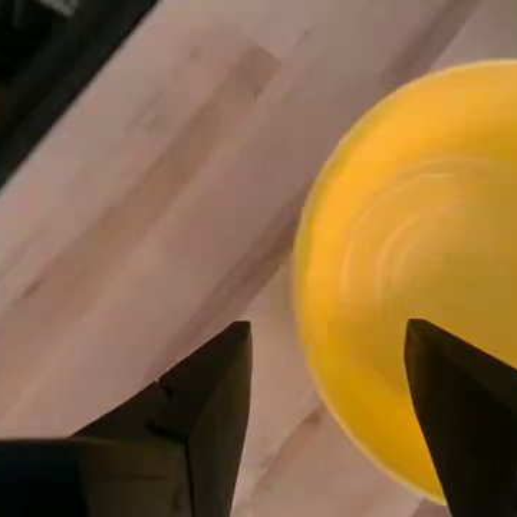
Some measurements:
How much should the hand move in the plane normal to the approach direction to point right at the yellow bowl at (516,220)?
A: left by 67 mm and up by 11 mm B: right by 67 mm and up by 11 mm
B
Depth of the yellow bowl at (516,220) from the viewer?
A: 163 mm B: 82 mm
A
